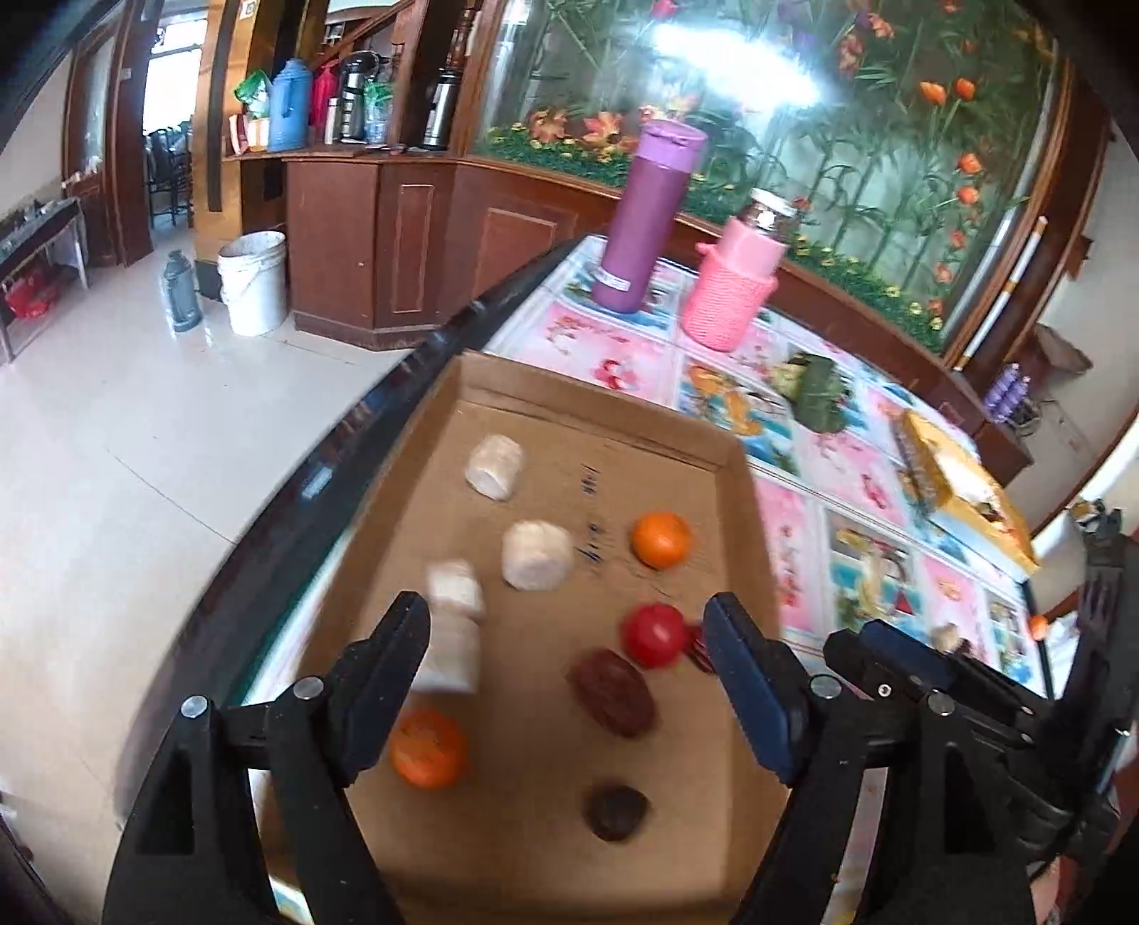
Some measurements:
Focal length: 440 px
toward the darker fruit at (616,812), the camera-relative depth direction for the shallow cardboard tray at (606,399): closer
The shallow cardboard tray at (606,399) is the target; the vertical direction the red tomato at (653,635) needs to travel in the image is up.
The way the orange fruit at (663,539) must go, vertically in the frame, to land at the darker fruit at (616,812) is down.
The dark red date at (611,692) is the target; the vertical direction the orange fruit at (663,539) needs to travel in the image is down.
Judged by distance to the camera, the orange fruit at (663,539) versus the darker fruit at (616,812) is farther.
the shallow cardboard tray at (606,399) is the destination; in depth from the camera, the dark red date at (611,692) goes farther
